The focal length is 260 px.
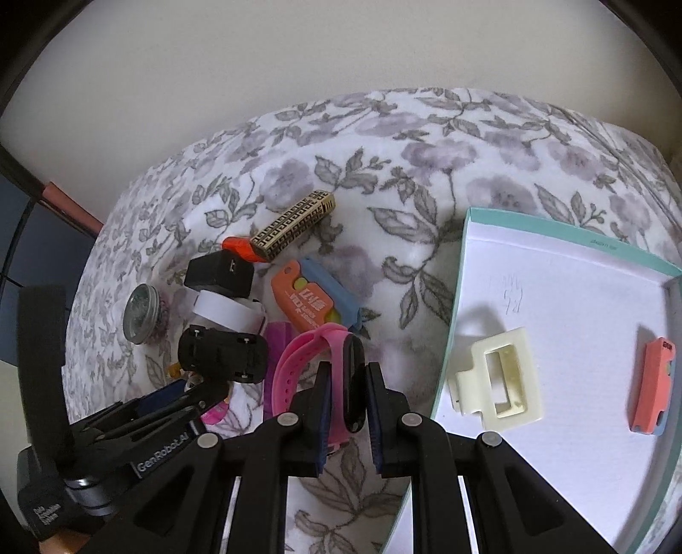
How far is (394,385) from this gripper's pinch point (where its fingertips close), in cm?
4.5

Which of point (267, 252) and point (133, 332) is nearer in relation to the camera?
point (267, 252)

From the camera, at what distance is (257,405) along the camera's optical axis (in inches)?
7.14

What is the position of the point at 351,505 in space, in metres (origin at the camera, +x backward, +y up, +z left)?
(-0.137, -0.138, -0.004)

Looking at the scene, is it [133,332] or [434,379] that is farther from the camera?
[133,332]

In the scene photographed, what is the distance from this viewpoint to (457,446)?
0.068 m

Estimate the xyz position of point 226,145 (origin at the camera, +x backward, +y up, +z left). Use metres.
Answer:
(-0.344, 0.255, 0.195)

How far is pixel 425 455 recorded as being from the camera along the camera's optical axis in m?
0.061

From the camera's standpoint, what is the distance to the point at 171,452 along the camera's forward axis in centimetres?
8.5

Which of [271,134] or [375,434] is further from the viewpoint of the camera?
[271,134]

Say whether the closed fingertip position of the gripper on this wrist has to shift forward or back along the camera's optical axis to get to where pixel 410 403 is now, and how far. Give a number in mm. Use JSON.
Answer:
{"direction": "forward", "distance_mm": 22}

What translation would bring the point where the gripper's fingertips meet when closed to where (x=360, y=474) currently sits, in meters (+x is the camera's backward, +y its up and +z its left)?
(-0.015, -0.077, -0.009)

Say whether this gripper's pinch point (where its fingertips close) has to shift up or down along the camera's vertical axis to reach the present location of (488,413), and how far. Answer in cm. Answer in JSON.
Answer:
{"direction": "down", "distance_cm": 2.2}

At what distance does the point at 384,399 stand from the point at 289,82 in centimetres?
44.3

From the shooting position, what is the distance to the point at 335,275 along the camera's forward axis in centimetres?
19.8

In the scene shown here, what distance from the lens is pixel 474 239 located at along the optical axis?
0.169 meters

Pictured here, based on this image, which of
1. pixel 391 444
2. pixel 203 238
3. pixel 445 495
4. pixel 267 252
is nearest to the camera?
pixel 445 495

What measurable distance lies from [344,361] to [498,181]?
196 millimetres

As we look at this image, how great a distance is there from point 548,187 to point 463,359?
0.173 meters

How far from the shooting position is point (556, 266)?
0.143 m

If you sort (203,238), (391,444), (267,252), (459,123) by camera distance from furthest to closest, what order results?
1. (203,238)
2. (459,123)
3. (267,252)
4. (391,444)

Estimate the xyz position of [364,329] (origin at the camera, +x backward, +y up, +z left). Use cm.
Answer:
(-17.7, -2.0, -1.3)

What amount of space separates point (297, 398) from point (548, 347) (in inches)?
6.05

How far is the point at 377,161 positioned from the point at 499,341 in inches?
7.61

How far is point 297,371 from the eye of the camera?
135 mm

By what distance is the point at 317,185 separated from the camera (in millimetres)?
235

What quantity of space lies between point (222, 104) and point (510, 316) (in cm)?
53.8
